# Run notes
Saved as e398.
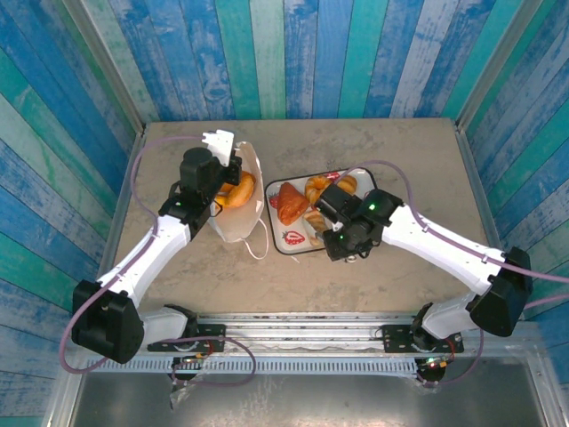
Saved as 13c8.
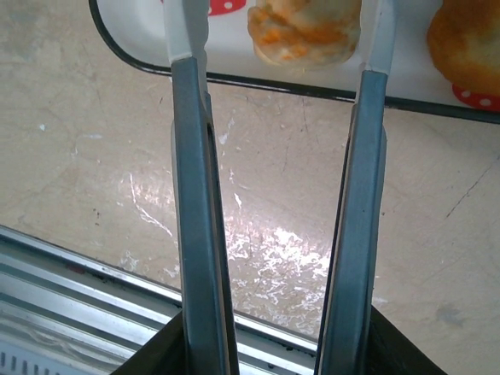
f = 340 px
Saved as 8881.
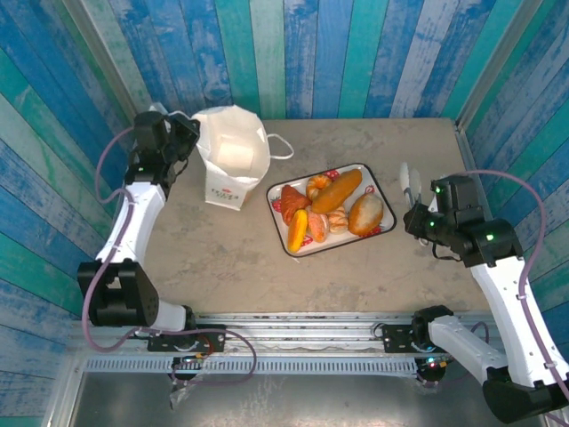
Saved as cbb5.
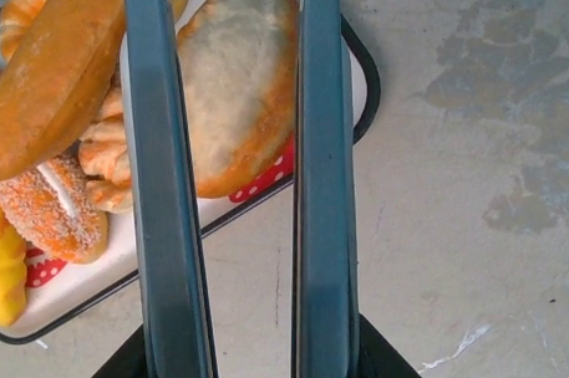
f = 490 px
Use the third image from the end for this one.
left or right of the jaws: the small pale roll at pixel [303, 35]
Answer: right
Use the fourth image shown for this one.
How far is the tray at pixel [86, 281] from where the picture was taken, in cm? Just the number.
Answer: 37.1
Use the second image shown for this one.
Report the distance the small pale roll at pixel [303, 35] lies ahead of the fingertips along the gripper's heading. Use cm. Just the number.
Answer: 11.4
